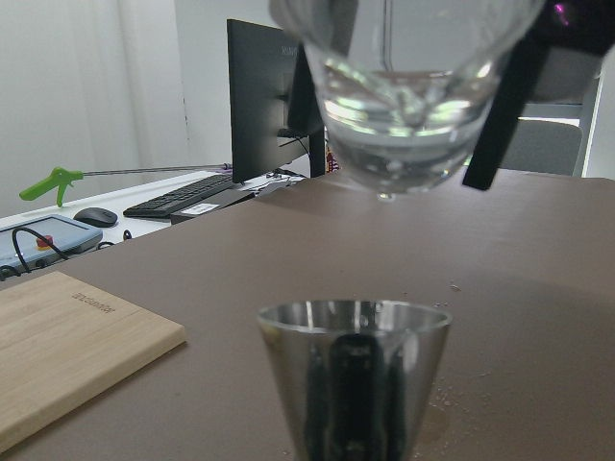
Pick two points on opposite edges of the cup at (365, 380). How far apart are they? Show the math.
True size ≈ 3.9 cm
Endpoints: (276, 380), (431, 380)
Apparent size = 431 - 276 = 155 px
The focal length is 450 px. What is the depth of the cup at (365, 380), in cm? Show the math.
Depth = focal length * true size / apparent size = 450 * 3.9 / 155 = 11.3 cm
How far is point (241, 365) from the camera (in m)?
0.40
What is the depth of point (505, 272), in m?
0.58
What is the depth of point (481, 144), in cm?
10.7
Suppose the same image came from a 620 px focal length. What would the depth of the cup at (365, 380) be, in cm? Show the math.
Depth = focal length * true size / apparent size = 620 * 3.9 / 155 = 15.6 cm
